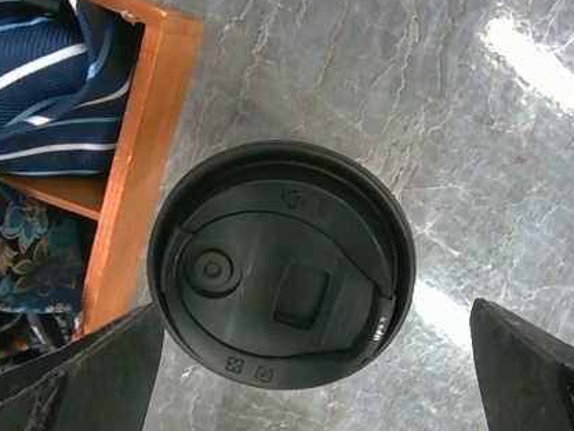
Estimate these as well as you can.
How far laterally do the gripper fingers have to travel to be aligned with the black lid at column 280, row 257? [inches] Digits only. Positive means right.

-0.4

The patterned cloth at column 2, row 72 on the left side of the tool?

yes

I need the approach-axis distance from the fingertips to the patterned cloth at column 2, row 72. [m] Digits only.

0.090

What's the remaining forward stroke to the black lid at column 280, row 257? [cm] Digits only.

2.2

